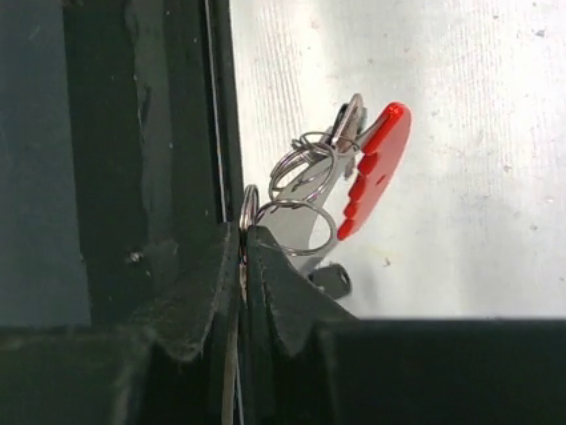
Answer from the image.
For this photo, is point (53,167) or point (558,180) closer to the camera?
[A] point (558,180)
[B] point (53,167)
A
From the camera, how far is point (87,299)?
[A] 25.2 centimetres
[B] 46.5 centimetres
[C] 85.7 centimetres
B
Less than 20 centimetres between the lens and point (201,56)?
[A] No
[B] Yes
A
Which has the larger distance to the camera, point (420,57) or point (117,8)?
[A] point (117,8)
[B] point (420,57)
A
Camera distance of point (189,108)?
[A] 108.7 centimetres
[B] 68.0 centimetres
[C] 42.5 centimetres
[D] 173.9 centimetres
C
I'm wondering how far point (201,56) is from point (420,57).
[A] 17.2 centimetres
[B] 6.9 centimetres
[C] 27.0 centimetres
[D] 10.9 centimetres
A
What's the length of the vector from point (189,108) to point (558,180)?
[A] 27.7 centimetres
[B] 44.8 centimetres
A
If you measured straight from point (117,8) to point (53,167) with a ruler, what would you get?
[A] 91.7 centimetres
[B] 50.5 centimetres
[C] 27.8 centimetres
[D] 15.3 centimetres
D
